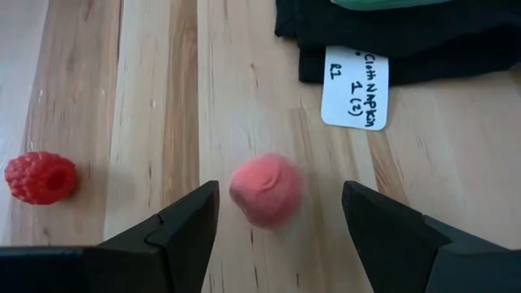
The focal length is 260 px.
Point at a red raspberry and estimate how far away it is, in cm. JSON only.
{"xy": [41, 177], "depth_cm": 10.9}
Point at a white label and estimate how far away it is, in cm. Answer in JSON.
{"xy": [355, 86], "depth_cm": 14.4}
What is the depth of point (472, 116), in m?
0.15
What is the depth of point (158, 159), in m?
0.13
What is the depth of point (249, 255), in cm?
12.3
